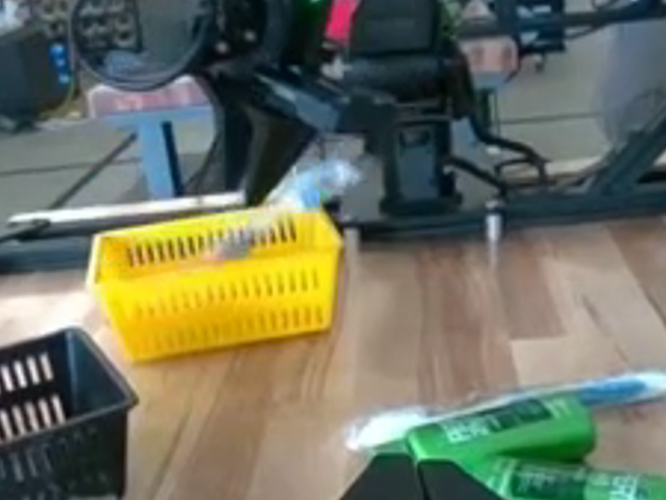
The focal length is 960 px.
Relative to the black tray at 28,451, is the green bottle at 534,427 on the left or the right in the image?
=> Right.
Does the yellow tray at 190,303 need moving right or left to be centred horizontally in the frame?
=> Right.
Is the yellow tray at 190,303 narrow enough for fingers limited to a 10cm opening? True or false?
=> False.
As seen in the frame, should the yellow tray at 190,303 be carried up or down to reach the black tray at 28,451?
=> Down.
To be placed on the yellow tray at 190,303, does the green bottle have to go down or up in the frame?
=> Up.
